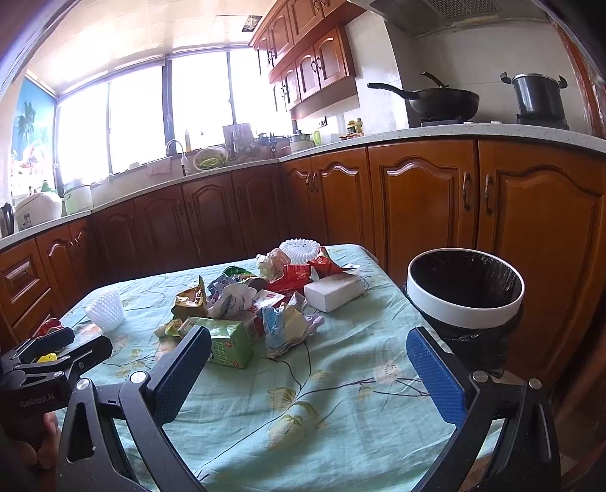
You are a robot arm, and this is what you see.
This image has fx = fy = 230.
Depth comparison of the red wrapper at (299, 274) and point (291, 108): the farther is point (291, 108).
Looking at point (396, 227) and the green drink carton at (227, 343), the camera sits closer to the green drink carton at (227, 343).
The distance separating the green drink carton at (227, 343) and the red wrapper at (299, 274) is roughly 16.1cm.
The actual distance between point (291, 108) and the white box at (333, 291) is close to 195.1cm.
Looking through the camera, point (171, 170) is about 163.2cm away.
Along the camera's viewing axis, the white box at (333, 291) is 31.2cm out.
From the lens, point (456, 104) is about 57.8cm away.
